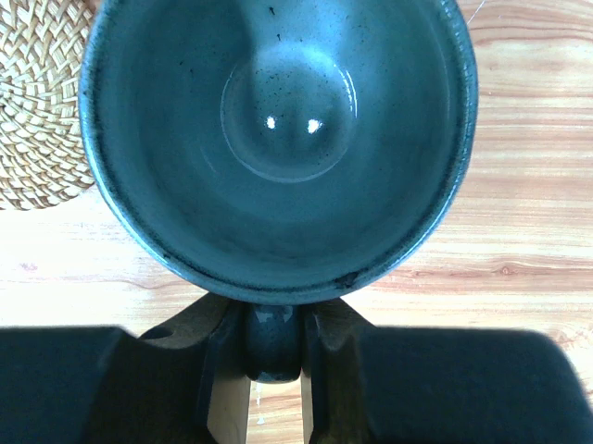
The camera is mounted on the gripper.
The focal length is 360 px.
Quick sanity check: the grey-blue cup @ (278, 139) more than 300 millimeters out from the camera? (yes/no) No
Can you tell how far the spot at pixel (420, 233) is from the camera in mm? 82
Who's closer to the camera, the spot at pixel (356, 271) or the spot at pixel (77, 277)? spot at pixel (356, 271)
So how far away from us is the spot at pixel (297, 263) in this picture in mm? 92
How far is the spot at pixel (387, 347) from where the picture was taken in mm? 32
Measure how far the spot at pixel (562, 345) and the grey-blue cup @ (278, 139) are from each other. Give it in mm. 242
